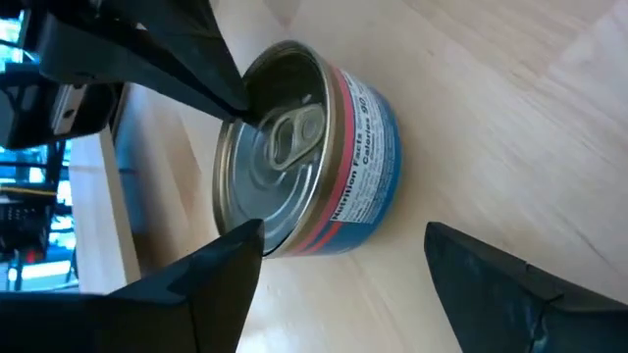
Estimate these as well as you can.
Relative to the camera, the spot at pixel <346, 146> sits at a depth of 10.3cm.
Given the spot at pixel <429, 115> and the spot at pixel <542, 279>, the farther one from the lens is the spot at pixel <429, 115>.
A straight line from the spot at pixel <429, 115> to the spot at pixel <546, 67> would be 3.9cm long.
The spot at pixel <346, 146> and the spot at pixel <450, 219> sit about 4.9cm from each other.
